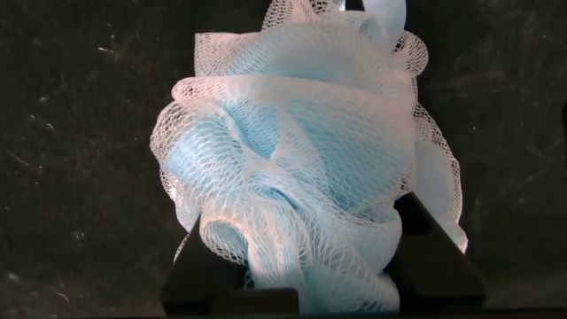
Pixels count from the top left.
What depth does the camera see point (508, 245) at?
Looks like 0.169 meters.
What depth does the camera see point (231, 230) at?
Looks like 0.073 meters.
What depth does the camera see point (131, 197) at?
Looks like 0.131 meters.
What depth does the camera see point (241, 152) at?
Looks like 0.078 meters.
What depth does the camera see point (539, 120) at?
Looks like 0.132 meters.
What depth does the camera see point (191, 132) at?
Looks like 0.079 meters.
